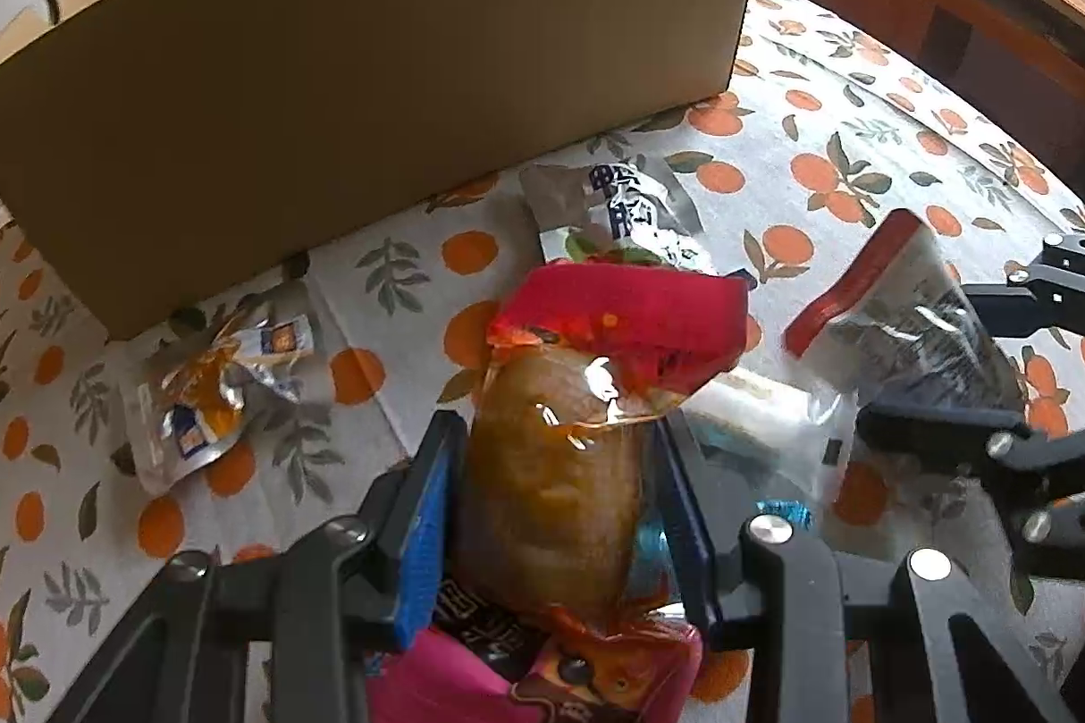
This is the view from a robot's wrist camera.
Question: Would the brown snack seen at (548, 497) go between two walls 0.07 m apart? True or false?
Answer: true

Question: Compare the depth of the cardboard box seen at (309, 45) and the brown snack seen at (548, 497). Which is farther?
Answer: the cardboard box

